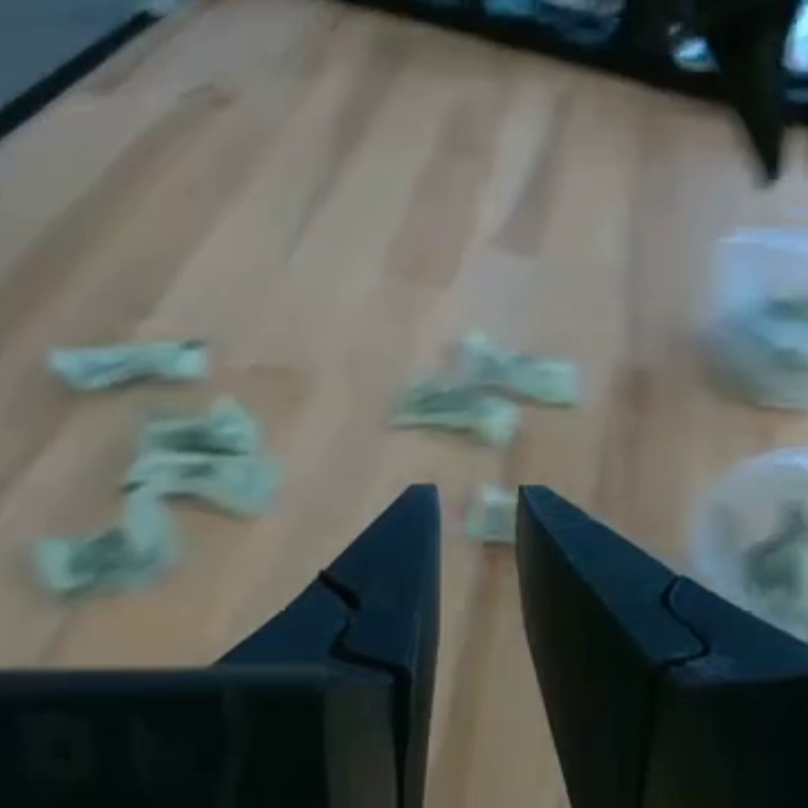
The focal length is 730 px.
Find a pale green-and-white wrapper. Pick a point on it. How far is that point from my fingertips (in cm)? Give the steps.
Where the fingertips would meet: pixel (494, 525), depth ≈ 10.9 cm
Pale green-and-white wrapper: pixel (93, 369), depth ≈ 31.0 cm
Forward = object depth − fingertip depth = 31.0 − 10.9 = 20.1 cm
Right of the fingertips ≈ -15.1 cm
Down from the fingertips ≈ -3.2 cm
Distance = √(forward² + right² + down²) = √(20.1² + (-15.1)² + (-3.2)²) = 25.3 cm
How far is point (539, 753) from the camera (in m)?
0.245
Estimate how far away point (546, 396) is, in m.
0.348
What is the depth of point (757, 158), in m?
0.308
